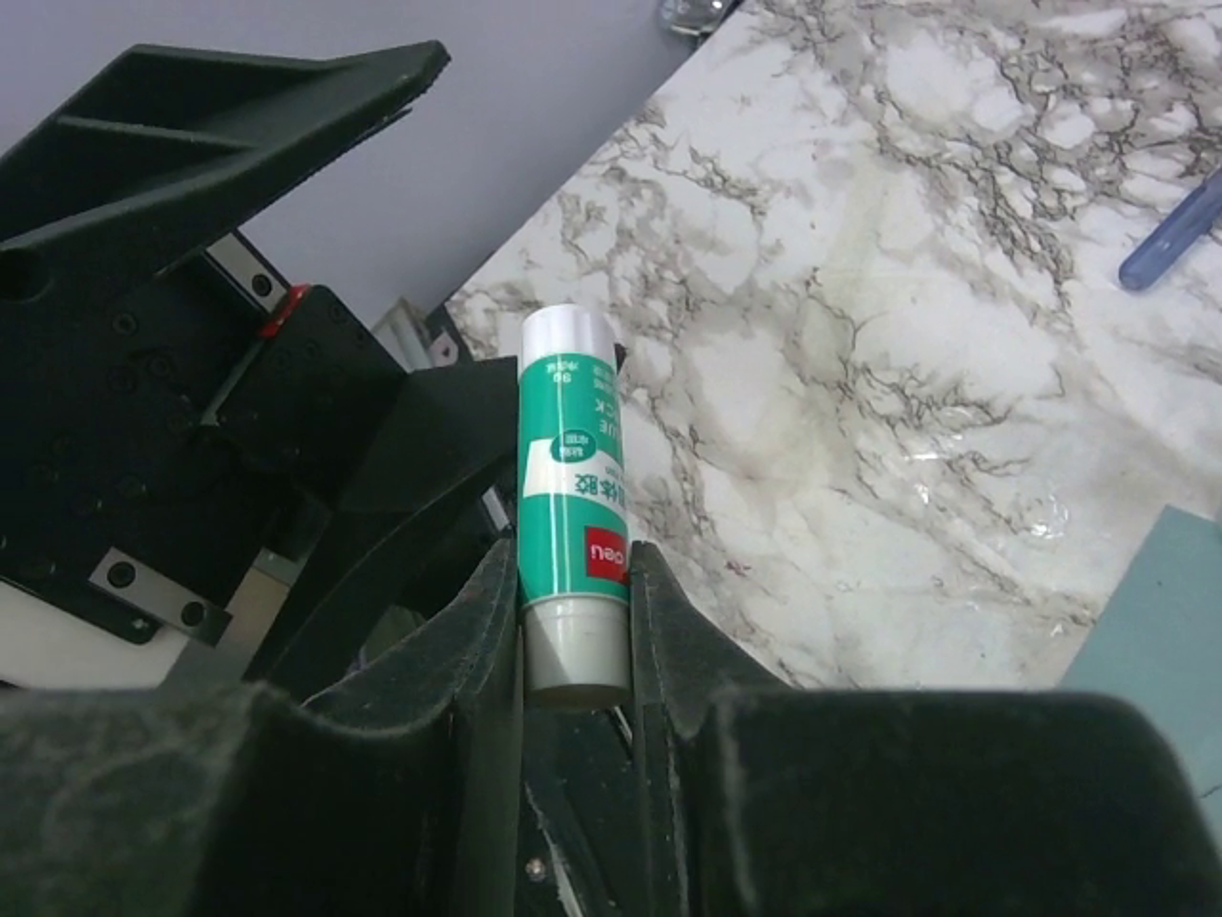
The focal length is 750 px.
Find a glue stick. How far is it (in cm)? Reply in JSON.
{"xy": [569, 444], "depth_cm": 12.8}
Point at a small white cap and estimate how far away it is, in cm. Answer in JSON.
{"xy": [579, 644], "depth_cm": 11.2}
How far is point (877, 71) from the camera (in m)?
0.477
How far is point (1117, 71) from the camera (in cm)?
38.9
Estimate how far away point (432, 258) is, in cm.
66.0
